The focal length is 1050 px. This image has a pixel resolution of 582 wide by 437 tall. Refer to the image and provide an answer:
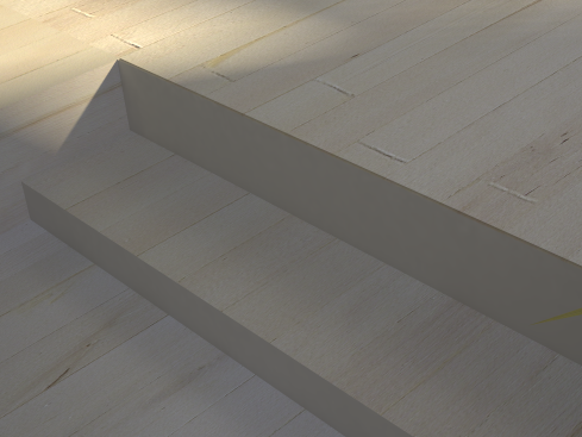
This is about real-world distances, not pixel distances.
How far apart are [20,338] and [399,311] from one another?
2.22 ft

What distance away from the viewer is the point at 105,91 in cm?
222

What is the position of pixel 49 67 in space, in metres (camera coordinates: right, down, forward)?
(-0.51, -0.32, 2.21)

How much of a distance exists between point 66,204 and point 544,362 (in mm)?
981

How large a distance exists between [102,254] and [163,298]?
188 millimetres

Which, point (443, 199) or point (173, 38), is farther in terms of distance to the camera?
point (173, 38)

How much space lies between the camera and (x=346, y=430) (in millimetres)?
1619

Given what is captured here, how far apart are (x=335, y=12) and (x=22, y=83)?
697 mm

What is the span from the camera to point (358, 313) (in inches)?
67.7

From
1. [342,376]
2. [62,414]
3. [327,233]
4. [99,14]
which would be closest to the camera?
[342,376]

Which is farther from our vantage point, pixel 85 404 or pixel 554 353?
pixel 85 404

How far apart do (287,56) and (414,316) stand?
27.4 inches

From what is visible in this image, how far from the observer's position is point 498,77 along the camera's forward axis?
1996mm

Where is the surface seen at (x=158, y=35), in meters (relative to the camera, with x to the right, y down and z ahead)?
(-0.29, -0.40, 2.30)

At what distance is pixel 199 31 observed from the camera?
2.30m

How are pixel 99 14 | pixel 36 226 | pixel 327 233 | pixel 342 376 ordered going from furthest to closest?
1. pixel 99 14
2. pixel 36 226
3. pixel 327 233
4. pixel 342 376

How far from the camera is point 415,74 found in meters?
2.04

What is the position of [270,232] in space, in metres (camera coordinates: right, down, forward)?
(-0.04, 0.03, 1.93)

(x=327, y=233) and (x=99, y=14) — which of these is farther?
(x=99, y=14)

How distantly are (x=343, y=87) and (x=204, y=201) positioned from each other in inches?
13.7

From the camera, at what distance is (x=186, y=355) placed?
1.82 metres

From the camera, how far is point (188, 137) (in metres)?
2.13

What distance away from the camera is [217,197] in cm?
205
